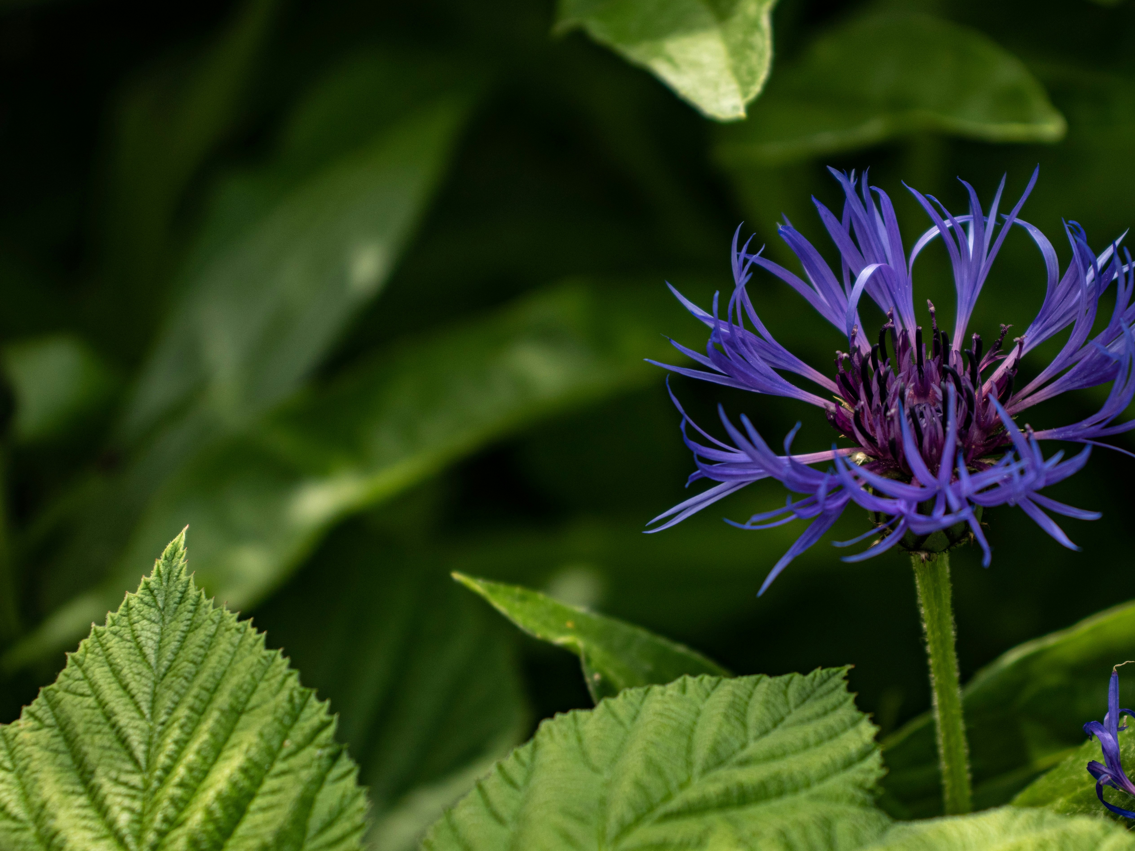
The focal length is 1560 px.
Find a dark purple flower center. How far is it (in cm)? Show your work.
Pixel: (922, 397)
Opposite edges: (829, 411), (1011, 391)
Apparent size = √((1011 − 829)² + (411 − 391)²) = 183 px
True size ≈ 2.0 cm
Distance = focal length × true size / apparent size = 1560 × 2.0 / 183 = 17.0 cm
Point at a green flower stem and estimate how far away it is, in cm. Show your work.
Pixel: (943, 680)
Opposite edges: (930, 556), (960, 812)
Apparent size = √((960 − 930)² + (812 − 556)²) = 258 px
True size ≈ 2.8 cm
Distance = focal length × true size / apparent size = 1560 × 2.8 / 258 = 16.9 cm
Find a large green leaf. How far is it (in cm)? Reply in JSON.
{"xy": [1071, 691], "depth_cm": 18.4}
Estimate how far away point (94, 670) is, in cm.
15.8
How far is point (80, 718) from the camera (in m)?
0.156
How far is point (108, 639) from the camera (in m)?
0.159
